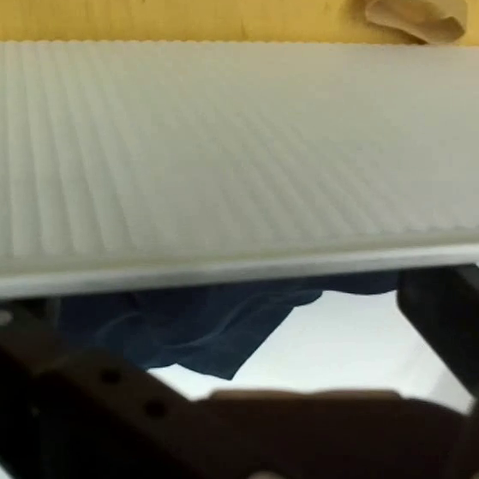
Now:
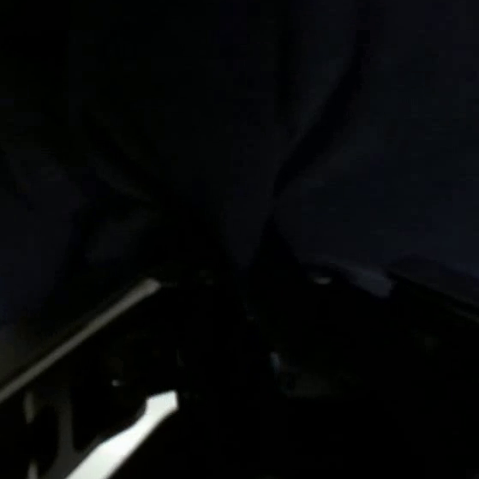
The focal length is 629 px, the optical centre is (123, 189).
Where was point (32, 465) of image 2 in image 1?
on the gripper
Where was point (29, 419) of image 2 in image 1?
on the gripper
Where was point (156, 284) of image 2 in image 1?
on the gripper
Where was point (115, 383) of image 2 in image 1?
on the gripper
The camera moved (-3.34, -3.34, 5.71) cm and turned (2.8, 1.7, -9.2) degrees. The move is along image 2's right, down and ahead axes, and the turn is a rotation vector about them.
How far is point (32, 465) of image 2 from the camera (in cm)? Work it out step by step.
Match in image 1: it moves with the camera, so can't triangulate
Estimated depth ≈ 9.1 cm
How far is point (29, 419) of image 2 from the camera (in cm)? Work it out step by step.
Match in image 1: it moves with the camera, so can't triangulate
Estimated depth ≈ 9.4 cm
